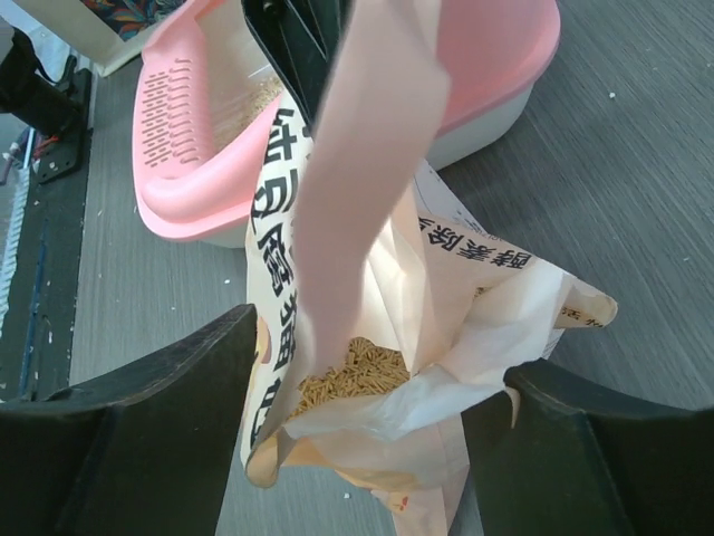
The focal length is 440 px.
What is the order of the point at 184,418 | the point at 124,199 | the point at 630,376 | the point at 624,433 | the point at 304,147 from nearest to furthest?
the point at 624,433
the point at 184,418
the point at 304,147
the point at 630,376
the point at 124,199

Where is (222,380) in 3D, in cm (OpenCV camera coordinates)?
(-3.7, 3.0, 11.7)

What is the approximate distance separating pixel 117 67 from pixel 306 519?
25.67 inches

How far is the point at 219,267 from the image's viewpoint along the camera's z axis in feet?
1.38

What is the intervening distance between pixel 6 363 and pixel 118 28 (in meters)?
0.46

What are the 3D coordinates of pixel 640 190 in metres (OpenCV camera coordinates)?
(0.201, -0.055, 0.309)

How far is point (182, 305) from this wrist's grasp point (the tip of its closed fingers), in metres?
0.32

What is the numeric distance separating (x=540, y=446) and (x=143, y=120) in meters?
0.43

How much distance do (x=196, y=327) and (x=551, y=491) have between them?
1.231ft

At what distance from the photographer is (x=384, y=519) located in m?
0.29

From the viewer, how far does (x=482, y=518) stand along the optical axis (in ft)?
0.37

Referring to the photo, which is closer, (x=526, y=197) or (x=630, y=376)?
(x=630, y=376)

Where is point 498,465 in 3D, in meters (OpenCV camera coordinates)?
(0.032, 0.045, 0.099)

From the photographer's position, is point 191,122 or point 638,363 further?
point 191,122

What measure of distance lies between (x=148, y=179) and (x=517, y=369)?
34.7cm

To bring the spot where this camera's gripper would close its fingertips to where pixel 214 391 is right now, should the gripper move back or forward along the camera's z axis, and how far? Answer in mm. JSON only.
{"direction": "back", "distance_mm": 39}

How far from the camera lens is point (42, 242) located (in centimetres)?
53.0

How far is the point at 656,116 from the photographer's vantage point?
325 millimetres

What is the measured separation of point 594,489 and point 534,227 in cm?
28.8

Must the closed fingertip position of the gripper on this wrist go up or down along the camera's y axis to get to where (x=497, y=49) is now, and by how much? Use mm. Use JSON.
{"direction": "up", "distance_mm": 155}

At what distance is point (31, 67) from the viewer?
0.54m

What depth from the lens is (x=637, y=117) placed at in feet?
1.08

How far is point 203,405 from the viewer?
103 millimetres

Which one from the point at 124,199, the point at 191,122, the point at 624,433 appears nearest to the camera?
the point at 624,433

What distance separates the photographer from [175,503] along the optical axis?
0.09 meters

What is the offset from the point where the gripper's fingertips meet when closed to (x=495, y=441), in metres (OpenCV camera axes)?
(0.035, 0.022, -0.049)

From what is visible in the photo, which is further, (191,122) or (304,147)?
(191,122)
